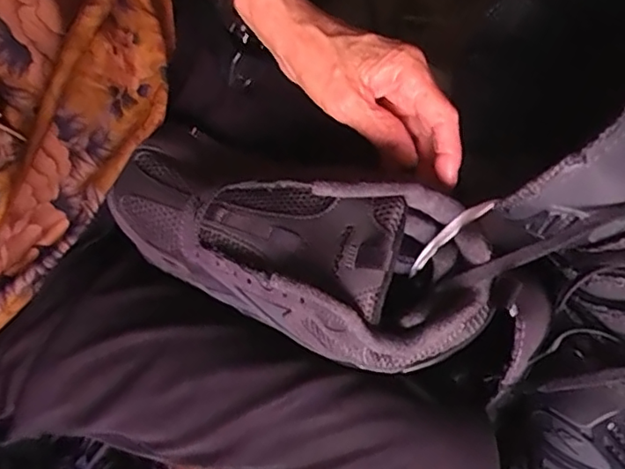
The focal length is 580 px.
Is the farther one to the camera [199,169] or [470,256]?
[199,169]

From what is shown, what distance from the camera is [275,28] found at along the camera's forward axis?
0.356 m

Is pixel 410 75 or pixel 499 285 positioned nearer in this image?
pixel 499 285

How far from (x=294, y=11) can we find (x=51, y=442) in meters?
0.573

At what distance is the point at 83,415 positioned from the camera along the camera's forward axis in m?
0.361

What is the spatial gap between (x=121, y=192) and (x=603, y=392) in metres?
0.306

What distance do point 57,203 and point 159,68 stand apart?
0.110 meters

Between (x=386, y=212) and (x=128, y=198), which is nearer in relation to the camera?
(x=386, y=212)

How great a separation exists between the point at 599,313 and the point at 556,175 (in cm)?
9.4

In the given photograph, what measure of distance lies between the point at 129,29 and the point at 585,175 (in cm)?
29.3

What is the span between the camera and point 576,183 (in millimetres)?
308

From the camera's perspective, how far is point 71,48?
33.0 cm

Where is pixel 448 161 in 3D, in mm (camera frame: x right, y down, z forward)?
(83, -44, 355)

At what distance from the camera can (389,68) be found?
1.135 feet

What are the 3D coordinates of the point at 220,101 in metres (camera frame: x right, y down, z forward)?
(-0.066, -0.095, 0.416)

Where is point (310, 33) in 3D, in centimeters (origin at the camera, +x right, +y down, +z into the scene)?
(-0.1, -12.1, 34.9)

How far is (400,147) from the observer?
366 mm

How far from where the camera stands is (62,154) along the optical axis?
0.338 metres

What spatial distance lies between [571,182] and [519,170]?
14.8 cm

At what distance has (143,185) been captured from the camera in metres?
0.353

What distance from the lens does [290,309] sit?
317 millimetres
